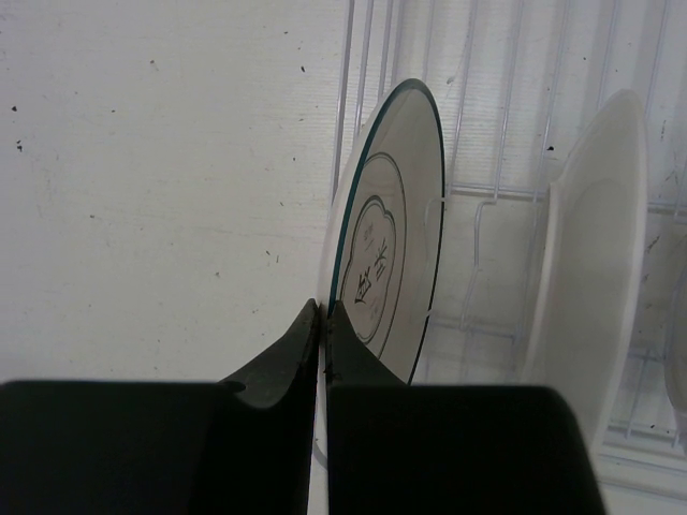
Prompt: Work out how far the spot at (x=254, y=157) is from the camera's viewpoint. (in centimeters) Leave out the unit.
Response: 37.0

Prompt: Of the two, the spot at (x=2, y=281) and the plain plate at (x=590, y=268), which is closest to the camera?
Response: plain plate at (x=590, y=268)

Prompt: Which one's further back, the spot at (x=160, y=279) or the spot at (x=337, y=86)?
Response: spot at (x=160, y=279)

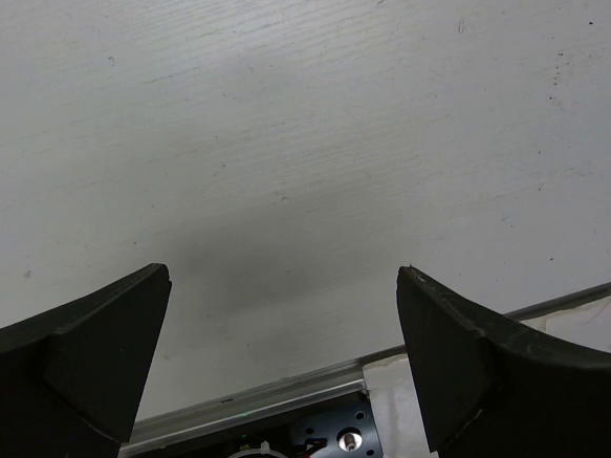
Prompt: Work out how far the spot at (x=331, y=305) is from the camera's viewpoint. (in centimeters) Leave out the unit.
Response: 28.8

Prompt: Which one's further back, the spot at (x=584, y=288) or the desk at (x=282, y=100)?
Response: spot at (x=584, y=288)

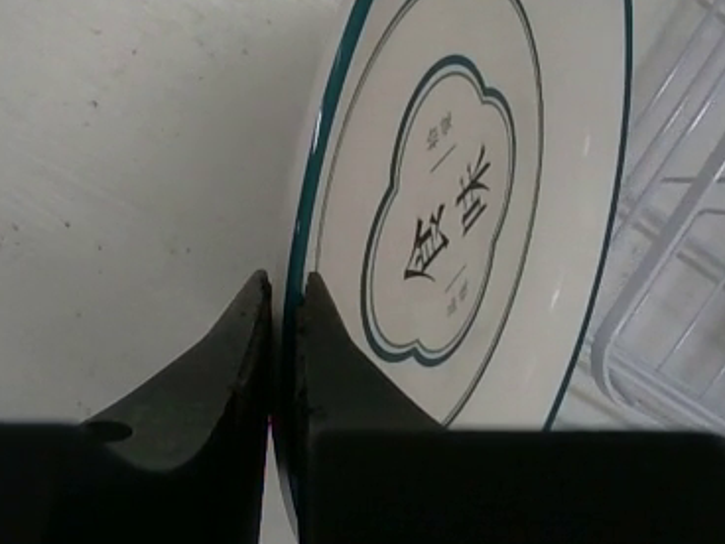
Prompt: Work out how far the spot at (x=503, y=330) is from the camera's viewpoint. (in centimeters) Leave out the unit.
Response: 23.6

Prompt: Which one's further back, the white plate at (x=477, y=97) or the spot at (x=320, y=12)?
Response: spot at (x=320, y=12)

